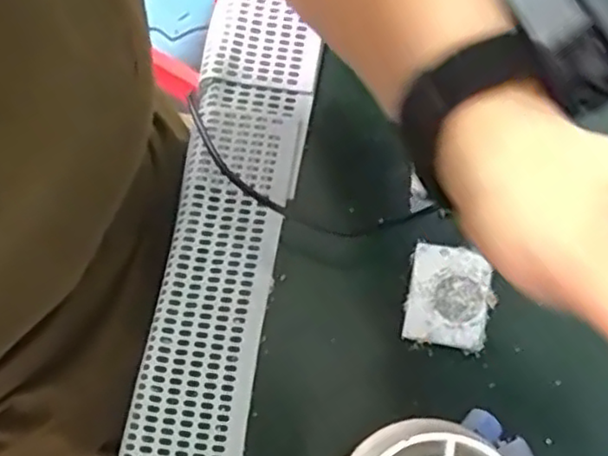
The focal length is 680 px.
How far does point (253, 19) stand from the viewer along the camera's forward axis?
36.8cm

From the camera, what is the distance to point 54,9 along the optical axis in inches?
8.41

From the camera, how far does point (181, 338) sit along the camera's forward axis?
0.998 feet

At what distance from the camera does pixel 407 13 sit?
0.241 m

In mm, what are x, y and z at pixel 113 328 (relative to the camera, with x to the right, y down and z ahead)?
(-98, 51, 341)

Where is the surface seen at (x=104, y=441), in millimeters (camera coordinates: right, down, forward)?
(-111, 118, 361)

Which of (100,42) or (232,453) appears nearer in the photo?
(100,42)

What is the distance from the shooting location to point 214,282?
1.033 feet

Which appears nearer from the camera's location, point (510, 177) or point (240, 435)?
point (510, 177)

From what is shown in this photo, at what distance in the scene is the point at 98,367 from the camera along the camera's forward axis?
1.098ft

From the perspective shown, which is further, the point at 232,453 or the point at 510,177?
the point at 232,453

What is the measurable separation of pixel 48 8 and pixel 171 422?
171 mm

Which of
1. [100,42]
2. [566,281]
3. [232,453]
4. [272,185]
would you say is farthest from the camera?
[272,185]

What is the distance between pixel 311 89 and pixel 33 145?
6.63 inches

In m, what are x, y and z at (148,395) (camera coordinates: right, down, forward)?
(-0.069, 0.075, 0.293)

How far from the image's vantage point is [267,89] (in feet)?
1.163

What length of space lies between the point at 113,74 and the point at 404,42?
100 millimetres

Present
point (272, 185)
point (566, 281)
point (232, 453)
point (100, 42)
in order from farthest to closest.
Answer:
point (272, 185), point (232, 453), point (100, 42), point (566, 281)

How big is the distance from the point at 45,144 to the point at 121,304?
0.464 ft

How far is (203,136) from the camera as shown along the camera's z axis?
1.107ft

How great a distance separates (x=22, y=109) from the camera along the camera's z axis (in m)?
0.213

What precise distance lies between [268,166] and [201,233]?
4.8cm

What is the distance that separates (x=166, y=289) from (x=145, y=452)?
0.244 ft
